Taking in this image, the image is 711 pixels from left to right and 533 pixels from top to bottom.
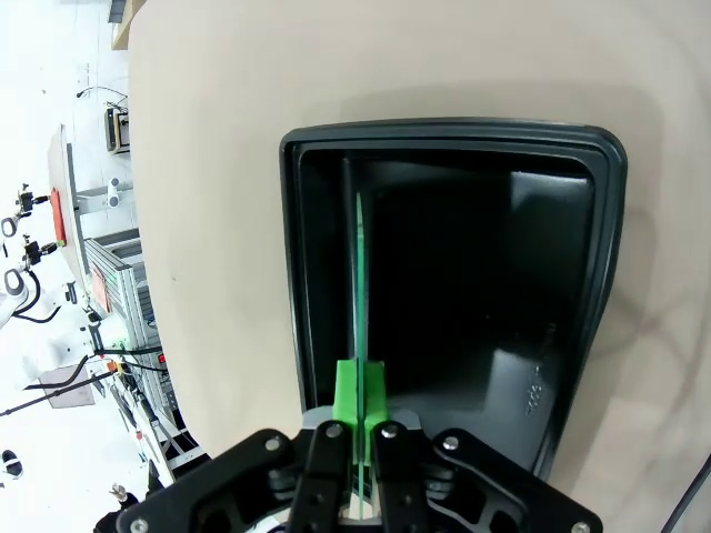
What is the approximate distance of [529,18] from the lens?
109mm

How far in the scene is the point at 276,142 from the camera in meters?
0.220

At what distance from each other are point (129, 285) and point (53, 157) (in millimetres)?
676

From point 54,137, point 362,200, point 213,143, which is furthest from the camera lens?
point 54,137

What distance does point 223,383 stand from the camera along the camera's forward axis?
0.371 meters

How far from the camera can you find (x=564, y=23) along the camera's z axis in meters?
0.101

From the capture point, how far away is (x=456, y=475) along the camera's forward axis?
0.091 meters

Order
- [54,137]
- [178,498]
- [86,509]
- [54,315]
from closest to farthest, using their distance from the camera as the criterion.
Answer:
1. [178,498]
2. [54,137]
3. [54,315]
4. [86,509]

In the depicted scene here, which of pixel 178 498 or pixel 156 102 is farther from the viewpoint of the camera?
pixel 156 102

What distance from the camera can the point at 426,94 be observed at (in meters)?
0.147

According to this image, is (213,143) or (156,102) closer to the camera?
(213,143)

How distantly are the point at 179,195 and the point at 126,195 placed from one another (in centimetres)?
109.4

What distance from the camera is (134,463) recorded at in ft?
8.341

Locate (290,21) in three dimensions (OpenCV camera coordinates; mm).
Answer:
(-36, -141, 187)

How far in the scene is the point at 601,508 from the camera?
0.130m

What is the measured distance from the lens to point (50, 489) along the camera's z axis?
2.039 meters

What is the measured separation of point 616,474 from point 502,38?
0.177 m

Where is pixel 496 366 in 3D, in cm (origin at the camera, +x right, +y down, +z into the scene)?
(5.6, 3.7, 15.0)

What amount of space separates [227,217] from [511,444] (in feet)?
0.779

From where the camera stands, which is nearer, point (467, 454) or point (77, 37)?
point (467, 454)

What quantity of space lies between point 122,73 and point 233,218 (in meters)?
2.954

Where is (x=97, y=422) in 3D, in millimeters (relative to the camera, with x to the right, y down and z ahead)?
(-1863, 1058, 2303)

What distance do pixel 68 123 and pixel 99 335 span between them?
1.850 metres
